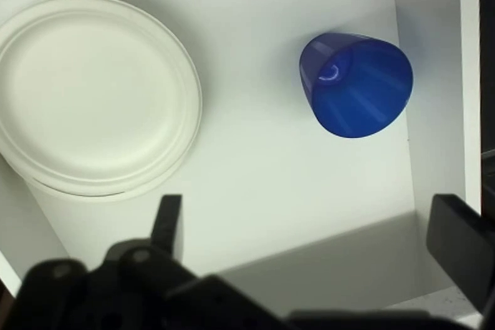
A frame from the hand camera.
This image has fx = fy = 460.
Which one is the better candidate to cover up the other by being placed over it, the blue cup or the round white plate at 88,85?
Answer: the round white plate
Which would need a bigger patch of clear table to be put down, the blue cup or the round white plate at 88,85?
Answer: the round white plate
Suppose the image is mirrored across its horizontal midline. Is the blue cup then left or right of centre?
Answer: right
